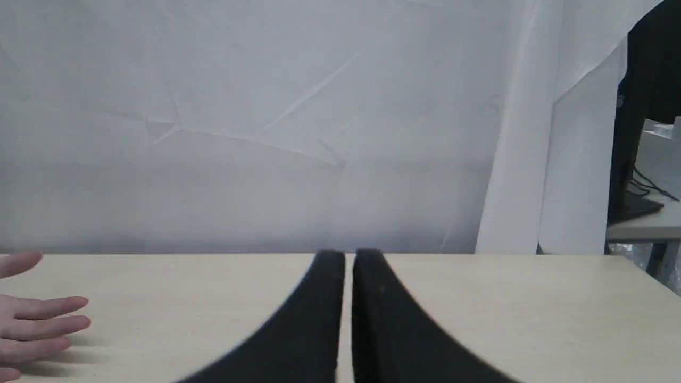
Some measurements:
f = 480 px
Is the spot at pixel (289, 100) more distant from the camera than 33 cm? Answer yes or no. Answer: Yes.
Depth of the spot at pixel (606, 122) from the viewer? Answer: Approx. 69.9 cm.
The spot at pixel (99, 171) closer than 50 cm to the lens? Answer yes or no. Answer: No.
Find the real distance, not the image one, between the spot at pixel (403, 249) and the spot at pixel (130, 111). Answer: Approx. 44.0 cm.
